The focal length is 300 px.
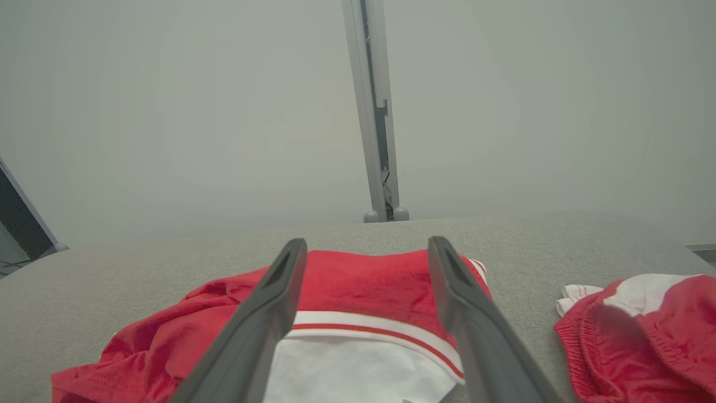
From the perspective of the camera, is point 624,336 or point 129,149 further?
point 129,149

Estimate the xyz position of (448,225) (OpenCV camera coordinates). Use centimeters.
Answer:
(13.0, 3.6, 43.3)

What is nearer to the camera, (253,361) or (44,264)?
(253,361)

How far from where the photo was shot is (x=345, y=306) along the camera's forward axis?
0.200 metres

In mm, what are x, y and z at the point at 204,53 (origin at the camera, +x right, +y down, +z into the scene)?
(-321, -310, 649)

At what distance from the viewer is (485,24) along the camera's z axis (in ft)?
1.882

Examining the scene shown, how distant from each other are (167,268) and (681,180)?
1.038 m

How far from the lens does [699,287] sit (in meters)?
0.213

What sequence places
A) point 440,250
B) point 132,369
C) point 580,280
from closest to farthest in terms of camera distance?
1. point 440,250
2. point 132,369
3. point 580,280

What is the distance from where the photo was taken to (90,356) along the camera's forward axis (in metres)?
0.284

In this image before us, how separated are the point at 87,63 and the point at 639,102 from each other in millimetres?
1180

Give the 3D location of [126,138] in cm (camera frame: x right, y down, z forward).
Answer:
(-56.6, -15.4, 74.4)

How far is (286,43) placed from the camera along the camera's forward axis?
62.7cm

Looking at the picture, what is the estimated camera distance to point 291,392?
0.196 metres

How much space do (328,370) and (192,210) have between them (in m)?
0.756

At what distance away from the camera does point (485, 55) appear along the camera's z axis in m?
0.596

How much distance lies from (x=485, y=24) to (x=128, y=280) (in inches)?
28.62

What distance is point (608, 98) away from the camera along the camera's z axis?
0.597m

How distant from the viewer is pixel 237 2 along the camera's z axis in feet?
1.978

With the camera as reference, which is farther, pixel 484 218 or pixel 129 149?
pixel 129 149

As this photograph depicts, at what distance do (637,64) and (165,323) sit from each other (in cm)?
84.8

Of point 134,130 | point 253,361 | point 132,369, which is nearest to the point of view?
point 253,361

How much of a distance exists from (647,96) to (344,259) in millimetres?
735
